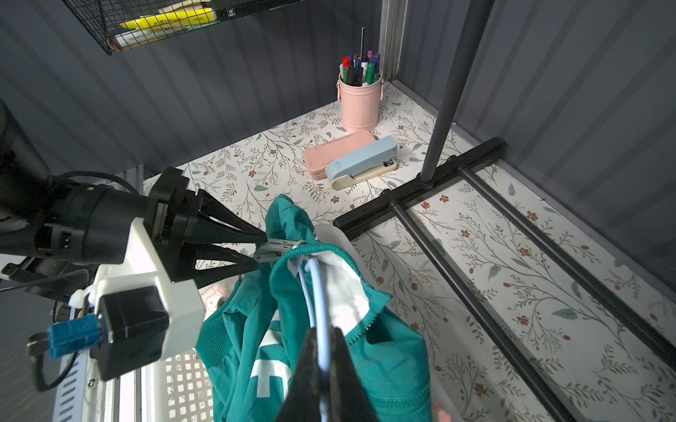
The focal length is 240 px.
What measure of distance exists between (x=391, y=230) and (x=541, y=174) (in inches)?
12.73

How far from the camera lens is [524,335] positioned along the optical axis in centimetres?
33.0

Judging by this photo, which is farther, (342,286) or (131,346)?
(342,286)

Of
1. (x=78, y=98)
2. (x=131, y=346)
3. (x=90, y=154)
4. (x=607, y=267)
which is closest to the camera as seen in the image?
(x=131, y=346)

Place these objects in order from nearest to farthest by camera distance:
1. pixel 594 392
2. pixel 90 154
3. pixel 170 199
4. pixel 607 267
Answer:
pixel 170 199, pixel 594 392, pixel 607 267, pixel 90 154

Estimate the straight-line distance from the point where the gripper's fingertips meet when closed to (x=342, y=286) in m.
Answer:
0.109

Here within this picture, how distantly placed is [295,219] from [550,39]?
48.0 centimetres

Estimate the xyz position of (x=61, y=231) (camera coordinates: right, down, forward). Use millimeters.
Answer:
(-184, 16, 164)

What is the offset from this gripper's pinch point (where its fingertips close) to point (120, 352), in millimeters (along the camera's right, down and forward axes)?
(-102, 16, 21)

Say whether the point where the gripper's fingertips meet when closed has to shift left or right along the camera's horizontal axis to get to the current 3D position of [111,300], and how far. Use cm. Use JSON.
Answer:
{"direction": "left", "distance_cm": 11.1}

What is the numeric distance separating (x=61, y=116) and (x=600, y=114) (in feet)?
3.102

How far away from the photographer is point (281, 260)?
202 mm

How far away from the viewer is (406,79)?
69.9 cm

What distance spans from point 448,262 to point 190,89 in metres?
0.618

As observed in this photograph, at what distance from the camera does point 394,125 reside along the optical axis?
587 mm

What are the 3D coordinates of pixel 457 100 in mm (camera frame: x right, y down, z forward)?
(173, -132, 315)

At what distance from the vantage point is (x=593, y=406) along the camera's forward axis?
11.21 inches

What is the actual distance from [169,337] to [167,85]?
558mm

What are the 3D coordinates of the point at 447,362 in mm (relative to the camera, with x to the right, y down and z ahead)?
(163, 197, 321)

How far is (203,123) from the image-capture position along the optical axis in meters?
0.598

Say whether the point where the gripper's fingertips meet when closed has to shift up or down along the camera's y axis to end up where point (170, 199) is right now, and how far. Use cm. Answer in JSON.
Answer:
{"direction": "up", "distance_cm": 5.6}

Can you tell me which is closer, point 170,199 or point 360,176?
point 170,199

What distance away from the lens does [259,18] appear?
1.661 feet

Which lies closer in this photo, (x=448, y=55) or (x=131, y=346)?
(x=131, y=346)

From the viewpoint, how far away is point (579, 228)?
40.4 cm

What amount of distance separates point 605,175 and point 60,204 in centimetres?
66.9

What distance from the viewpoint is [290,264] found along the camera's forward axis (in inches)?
8.22
